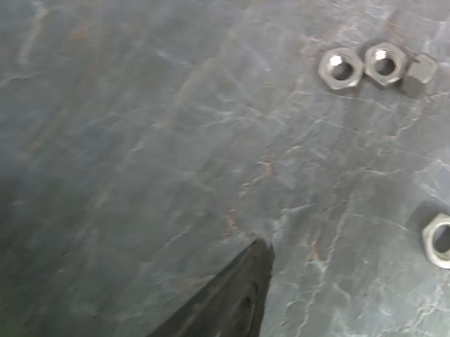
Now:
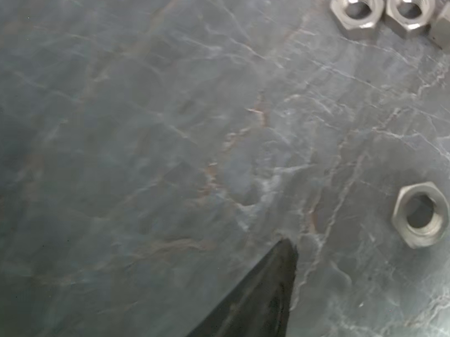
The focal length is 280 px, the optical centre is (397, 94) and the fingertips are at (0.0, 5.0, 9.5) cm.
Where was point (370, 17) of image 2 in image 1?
[353, 76]
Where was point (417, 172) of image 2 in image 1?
[400, 202]
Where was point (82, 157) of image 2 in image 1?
[127, 214]
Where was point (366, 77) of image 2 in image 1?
[353, 126]
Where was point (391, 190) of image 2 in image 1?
[379, 220]
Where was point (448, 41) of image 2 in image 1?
[419, 91]
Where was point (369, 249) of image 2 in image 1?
[364, 270]
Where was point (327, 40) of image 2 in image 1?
[319, 98]
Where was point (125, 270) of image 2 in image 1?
[169, 303]
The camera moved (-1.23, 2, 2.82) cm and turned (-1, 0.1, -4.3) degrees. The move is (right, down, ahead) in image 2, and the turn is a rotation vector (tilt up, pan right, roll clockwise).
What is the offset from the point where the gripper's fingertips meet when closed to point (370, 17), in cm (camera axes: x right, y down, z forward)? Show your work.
In image 1: (353, 76)
Lens distortion: small
Without the rotation = (353, 76) rotated by (1, -0.1, 4.3) degrees = (354, 68)
Disparity in y = 68 - 17 = 51 px
Pixels from centre = 68 - 94 = -26 px
Depth = (focal length * move down - pixels from centre * move ahead) / disparity = (280 * 2 - (-26) * 2.82) / 51 = (560 - (-73.32)) / 51 = 633.32 / 51 = 12.4 cm
Right of the camera ~ -1.2 cm
Down from the camera ~ -3.2 cm
Offset = (right, down, depth) - fingertips = (-1.2, -3.2, 12.4) - (0.0, 5.0, 9.5) = (-1.2, -8.2, 2.9) cm
Would the fingertips close on that exact spot? no
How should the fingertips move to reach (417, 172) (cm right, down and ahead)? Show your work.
In image 1: (400, 202)
Lens distortion: small
Without the rotation = (400, 202) rotated by (1, -0.1, 4.3) degrees = (392, 196)
Disparity in x = 392 - 417 = -25 px
Pixels from centre = 392 - 397 = -5 px
Depth = (focal length * move right - pixels from centre * move ahead) / disparity = (280 * (-1.23) - (-5) * 2.82) / (-25) = (-344.4 - (-14.1)) / (-25) = -330.3 / (-25) = 13.2 cm
Right of the camera ~ 1.0 cm
Down from the camera ~ 3.5 cm
Offset = (right, down, depth) - fingertips = (1.0, 3.5, 13.2) - (0.0, 5.0, 9.5) = (1.0, -1.5, 3.7) cm
Would the fingertips close on that exact spot? no
